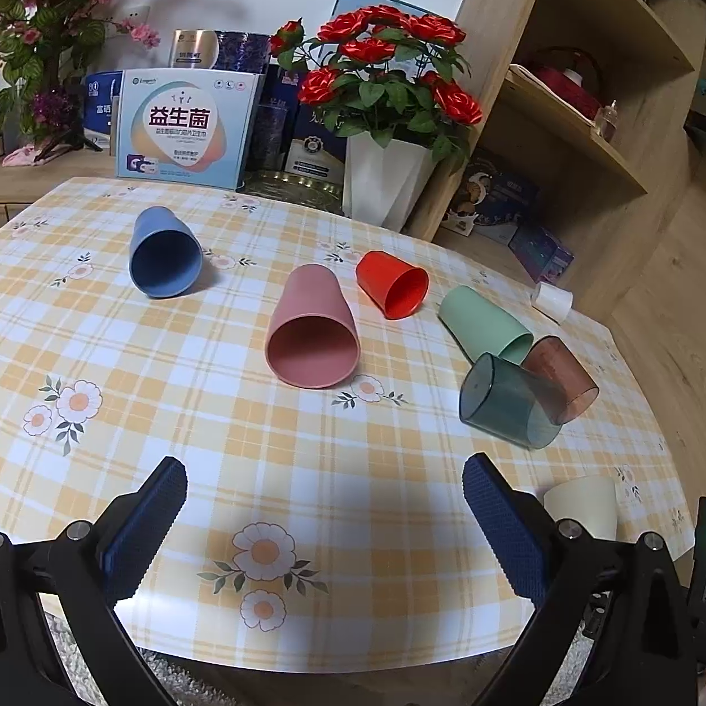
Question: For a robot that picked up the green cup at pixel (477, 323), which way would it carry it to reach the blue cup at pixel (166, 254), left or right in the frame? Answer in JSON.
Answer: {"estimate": "left"}

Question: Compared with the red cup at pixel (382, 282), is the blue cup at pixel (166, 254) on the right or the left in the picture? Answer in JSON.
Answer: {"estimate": "left"}

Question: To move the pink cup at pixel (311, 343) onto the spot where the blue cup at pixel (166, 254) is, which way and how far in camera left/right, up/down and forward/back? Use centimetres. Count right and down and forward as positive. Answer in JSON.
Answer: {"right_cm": -15.2, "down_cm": -9.5, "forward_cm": 2.2}

